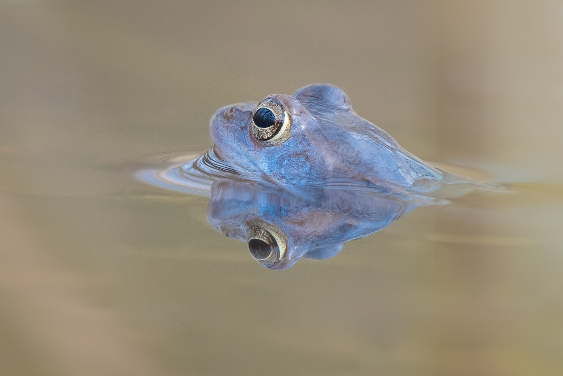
### which one is more distant the frog near (316, 146) or the point at (294, 255)
The frog near (316, 146).

### Using depth, how far is the point at (225, 229) from the frog near (316, 146)?
3.1 cm.

### Can you tell how far the point at (189, 231) is from the camera?
10.7 cm.

### how far is it the point at (294, 255) to the point at (8, 241)
3.3 cm.

### Depth estimate for the point at (225, 229), please.
10.8 cm.

### How far off is the point at (8, 241) from whoever took this picture?
10.3 cm.

